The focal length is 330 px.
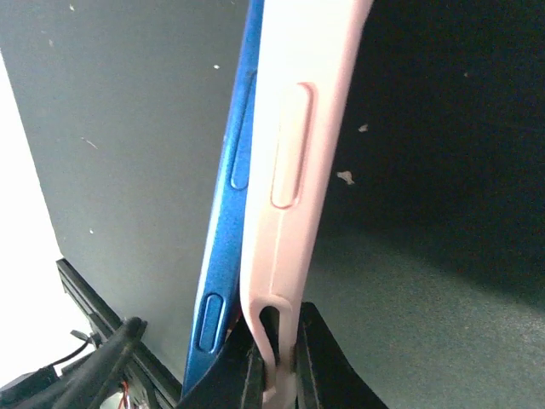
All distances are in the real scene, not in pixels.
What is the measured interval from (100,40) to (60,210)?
0.349 meters

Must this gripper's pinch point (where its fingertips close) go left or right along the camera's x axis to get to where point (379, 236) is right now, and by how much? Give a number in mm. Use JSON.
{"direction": "right", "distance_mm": 35}

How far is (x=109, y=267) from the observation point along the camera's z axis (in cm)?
37.8

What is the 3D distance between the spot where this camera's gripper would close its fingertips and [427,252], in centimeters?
5.0

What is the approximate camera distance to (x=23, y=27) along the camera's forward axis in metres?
0.361

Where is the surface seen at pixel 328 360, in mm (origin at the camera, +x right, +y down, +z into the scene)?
(11, 29, 62)

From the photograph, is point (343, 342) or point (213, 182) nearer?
point (343, 342)

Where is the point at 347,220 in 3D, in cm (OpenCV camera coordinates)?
(2.8, 0.5, 12.0)

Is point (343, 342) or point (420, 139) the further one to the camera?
point (343, 342)

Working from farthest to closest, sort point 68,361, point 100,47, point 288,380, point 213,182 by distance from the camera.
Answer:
point 68,361
point 100,47
point 213,182
point 288,380

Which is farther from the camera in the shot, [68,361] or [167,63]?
[68,361]

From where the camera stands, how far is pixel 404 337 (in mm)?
117

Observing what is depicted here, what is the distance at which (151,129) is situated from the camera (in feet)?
0.690

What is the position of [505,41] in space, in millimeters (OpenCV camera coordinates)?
(54, -37, 75)

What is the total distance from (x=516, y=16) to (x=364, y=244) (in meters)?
0.074

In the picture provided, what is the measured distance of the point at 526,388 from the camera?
92 millimetres

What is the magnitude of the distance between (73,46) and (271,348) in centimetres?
30.3

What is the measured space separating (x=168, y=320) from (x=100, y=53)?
216mm

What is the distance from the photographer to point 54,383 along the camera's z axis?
1.210 feet

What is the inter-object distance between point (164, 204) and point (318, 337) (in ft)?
0.584

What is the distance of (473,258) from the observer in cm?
9.3

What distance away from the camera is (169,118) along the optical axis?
0.625 feet

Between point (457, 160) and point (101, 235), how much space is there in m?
0.365

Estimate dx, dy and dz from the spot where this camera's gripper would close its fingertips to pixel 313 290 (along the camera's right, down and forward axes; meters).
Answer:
(0.016, 0.003, 0.048)

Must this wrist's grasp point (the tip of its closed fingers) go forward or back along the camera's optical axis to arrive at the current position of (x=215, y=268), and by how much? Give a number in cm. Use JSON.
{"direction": "back", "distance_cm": 2.7}

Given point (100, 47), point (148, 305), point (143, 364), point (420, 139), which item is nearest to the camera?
point (420, 139)

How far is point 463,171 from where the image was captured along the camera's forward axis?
89 millimetres
